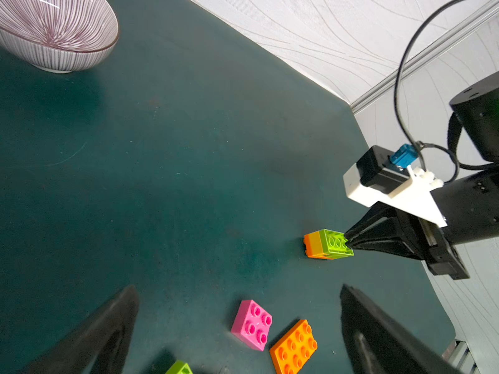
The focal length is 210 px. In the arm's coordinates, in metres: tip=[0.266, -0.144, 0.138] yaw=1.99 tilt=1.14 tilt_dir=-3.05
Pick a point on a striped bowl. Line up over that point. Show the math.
Striped bowl: pixel (62, 35)
Spot straight below the gripper: (159, 310)
Offset right in the image ~ -0.156 m
Offset up in the image ~ 0.237 m
Image right, in the arm's axes = (cos(yaw), sin(yaw)) = (cos(1.99), sin(1.99)) = (-0.407, 0.913)
Image up, in the arm's axes = (-sin(yaw), cos(yaw)) = (-0.913, -0.407)
Move = offset right * image right + offset up * image up = -0.156 * (-0.407, 0.913) + 0.237 * (-0.913, -0.407) = (-0.153, -0.239) m
New position = tip + move = (0.266, -0.144) + (-0.153, -0.239) = (0.113, -0.383) m
Distance to move = sqrt((-0.153)**2 + (-0.239)**2) = 0.284 m
Lined up before the move (within 0.02 m)? 0.284 >= 0.02, so no
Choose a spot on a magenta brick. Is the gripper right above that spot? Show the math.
Magenta brick: pixel (253, 320)
Spot straight below the gripper: (159, 310)
Offset right in the image ~ 0.090 m
Offset up in the image ~ -0.006 m
Image right, in the arm's axes = (cos(yaw), sin(yaw)) = (cos(1.99), sin(1.99)) = (-0.407, 0.913)
Image up, in the arm's axes = (-sin(yaw), cos(yaw)) = (-0.913, -0.407)
Move = offset right * image right + offset up * image up = 0.090 * (-0.407, 0.913) + (-0.006) * (-0.913, -0.407) = (-0.031, 0.085) m
New position = tip + move = (0.266, -0.144) + (-0.031, 0.085) = (0.235, -0.059) m
Distance to move = sqrt((-0.031)**2 + 0.085**2) = 0.090 m
Lined up (within 0.02 m)? 0.090 >= 0.02, so no
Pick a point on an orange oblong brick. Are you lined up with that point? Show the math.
Orange oblong brick: pixel (295, 348)
Spot straight below the gripper: (159, 310)
Offset right in the image ~ 0.150 m
Offset up in the image ~ -0.032 m
Image right, in the arm's axes = (cos(yaw), sin(yaw)) = (cos(1.99), sin(1.99)) = (-0.407, 0.913)
Image up, in the arm's axes = (-sin(yaw), cos(yaw)) = (-0.913, -0.407)
Move = offset right * image right + offset up * image up = 0.150 * (-0.407, 0.913) + (-0.032) * (-0.913, -0.407) = (-0.032, 0.150) m
New position = tip + move = (0.266, -0.144) + (-0.032, 0.150) = (0.234, 0.006) m
Distance to move = sqrt((-0.032)**2 + 0.150**2) = 0.153 m
Lined up (within 0.02 m)? 0.153 >= 0.02, so no
